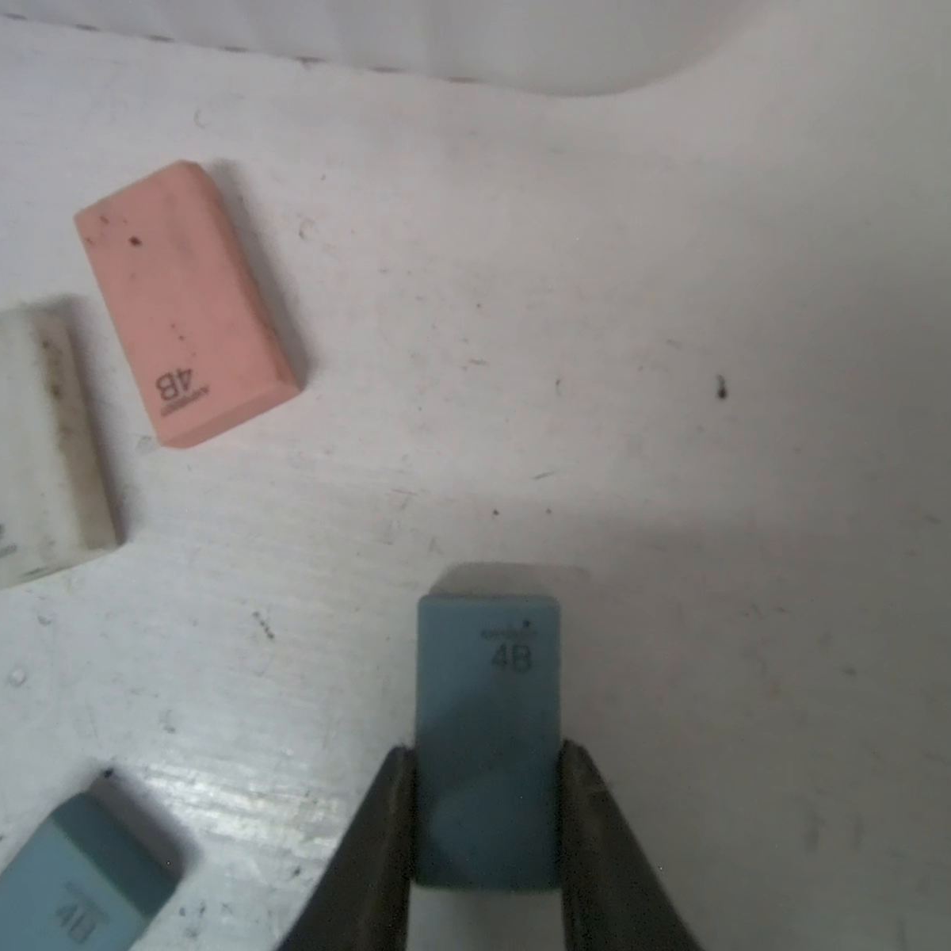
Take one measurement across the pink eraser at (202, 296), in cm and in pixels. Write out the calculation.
True span ≈ 2.6 cm
Edge pixels: (117, 332), (253, 276)
Apparent span = √((253 − 117)² + (332 − 276)²) = 147 px
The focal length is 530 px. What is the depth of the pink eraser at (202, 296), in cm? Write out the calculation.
Depth = focal length × true span / apparent span = 530 × 2.6 / 147 = 9.4 cm
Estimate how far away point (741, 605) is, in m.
0.099
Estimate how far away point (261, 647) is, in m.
0.101
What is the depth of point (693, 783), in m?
0.097
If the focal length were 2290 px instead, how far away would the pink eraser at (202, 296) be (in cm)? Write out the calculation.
Depth = focal length × true span / apparent span = 2290 × 2.6 / 147 = 40.5 cm
